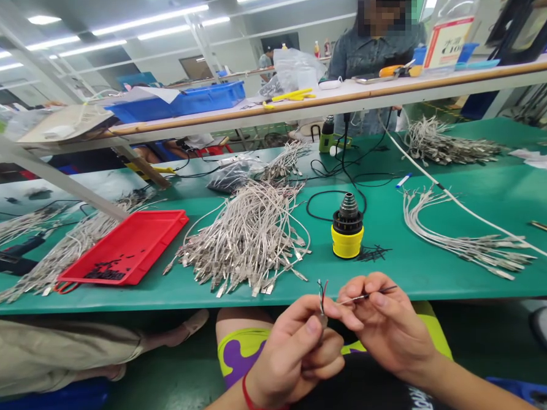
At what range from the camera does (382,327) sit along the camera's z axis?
207 mm

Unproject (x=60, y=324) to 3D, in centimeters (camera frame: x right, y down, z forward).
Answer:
(-85.5, 64.6, 86.3)

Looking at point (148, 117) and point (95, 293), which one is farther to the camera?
point (95, 293)

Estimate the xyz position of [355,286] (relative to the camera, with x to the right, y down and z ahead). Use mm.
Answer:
(88, 116, 192)

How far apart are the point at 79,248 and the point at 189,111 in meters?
0.80

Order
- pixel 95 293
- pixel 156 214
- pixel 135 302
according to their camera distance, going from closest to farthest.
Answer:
pixel 135 302 < pixel 95 293 < pixel 156 214

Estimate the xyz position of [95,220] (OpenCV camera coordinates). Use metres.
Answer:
(-0.797, 0.101, 0.973)

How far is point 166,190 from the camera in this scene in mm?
1134

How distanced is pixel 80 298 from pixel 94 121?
2.363 ft

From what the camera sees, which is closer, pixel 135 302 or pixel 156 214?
pixel 135 302

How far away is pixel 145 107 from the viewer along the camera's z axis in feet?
1.86

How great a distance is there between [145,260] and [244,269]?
1.145ft

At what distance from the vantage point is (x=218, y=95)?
53.5 centimetres

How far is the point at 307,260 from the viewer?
0.55 meters

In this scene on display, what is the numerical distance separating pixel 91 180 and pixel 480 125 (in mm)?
2454

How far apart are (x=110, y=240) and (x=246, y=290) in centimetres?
65.5

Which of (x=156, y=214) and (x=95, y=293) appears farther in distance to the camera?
(x=156, y=214)

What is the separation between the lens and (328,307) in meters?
0.17

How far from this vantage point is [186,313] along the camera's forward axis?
1113 millimetres

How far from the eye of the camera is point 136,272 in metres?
0.63

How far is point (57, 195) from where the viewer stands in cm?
153.6

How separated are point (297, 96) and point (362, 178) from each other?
0.55 m

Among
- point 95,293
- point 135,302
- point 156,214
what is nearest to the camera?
point 135,302
